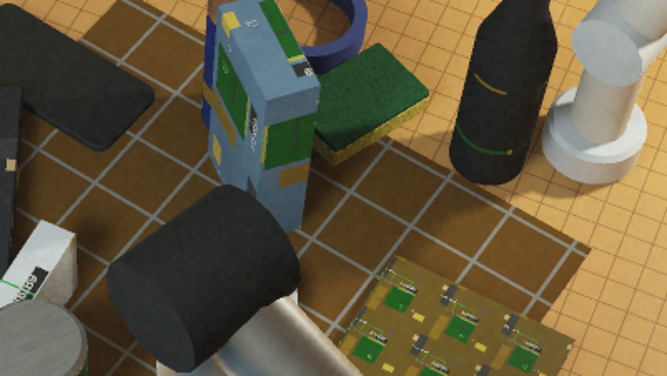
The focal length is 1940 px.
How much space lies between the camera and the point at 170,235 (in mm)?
903

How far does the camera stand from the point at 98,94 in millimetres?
1530

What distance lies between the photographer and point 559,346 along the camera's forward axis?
1.428 meters

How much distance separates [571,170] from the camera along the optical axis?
4.998 ft

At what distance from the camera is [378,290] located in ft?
4.733

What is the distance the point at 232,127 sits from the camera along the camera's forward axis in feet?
4.687

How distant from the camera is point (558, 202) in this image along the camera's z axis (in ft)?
4.989
